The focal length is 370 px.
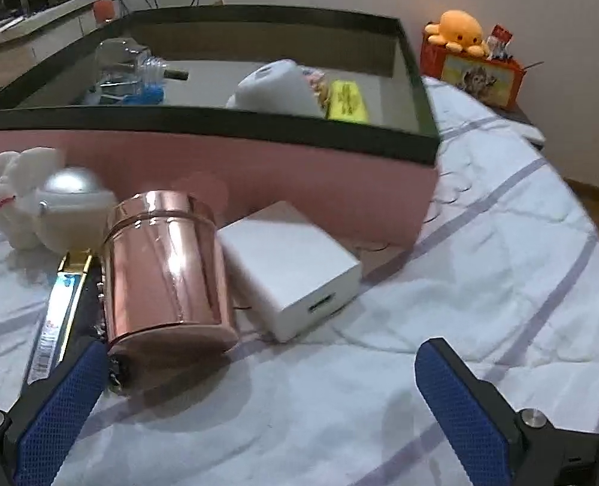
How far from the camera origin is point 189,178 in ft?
0.532

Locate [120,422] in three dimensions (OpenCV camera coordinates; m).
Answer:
(-0.060, 0.063, 0.105)

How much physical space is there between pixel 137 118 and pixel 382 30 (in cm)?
25.0

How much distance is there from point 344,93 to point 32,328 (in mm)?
238

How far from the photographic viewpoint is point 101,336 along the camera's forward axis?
123 millimetres

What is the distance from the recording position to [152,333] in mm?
98

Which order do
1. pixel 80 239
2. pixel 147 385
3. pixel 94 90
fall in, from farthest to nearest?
1. pixel 94 90
2. pixel 80 239
3. pixel 147 385

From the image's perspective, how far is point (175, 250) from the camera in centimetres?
11.2

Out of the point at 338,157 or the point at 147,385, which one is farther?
the point at 338,157

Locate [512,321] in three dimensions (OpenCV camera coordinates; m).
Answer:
(0.094, 0.034, 0.140)

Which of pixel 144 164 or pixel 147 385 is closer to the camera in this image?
pixel 147 385

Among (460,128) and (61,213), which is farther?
(460,128)

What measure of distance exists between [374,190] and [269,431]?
0.333ft

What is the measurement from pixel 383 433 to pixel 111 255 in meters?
0.109

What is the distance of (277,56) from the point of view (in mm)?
317

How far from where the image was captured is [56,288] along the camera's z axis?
4.83 inches

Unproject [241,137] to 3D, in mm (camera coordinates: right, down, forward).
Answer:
(-23, -42, 144)

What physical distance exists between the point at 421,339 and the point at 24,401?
133 mm

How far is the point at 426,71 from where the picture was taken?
1.043 metres

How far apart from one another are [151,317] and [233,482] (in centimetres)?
5.8

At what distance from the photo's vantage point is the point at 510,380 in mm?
121

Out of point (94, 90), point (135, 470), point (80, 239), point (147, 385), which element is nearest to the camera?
point (135, 470)

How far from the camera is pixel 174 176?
16.3 cm
